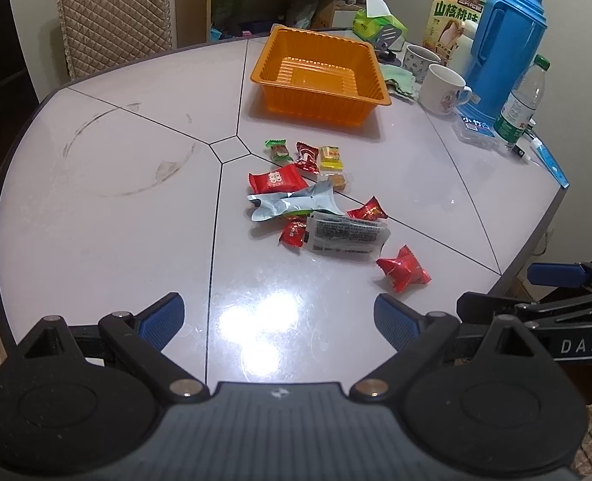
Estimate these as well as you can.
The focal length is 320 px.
the empty orange tray located at <318, 95> distance to camera:
0.441 m
closest between the surface at <209, 276> and the snack box located at <456, 15>:
the surface at <209, 276>
more distant: the blue thermos located at <509, 36> or the red square packet located at <276, 179>:
the blue thermos
the silver pouch located at <294, 202> distance from viewpoint:
0.357 m
depth to the surface at <469, 393>:
0.055 m
farther one between the surface at <316, 0> and the surface at <313, 223>:
the surface at <316, 0>
the surface at <370, 282> distance from viewpoint:
0.344 m
depth excess of the surface at <245, 236> over the surface at <259, 372>:
0.077 m
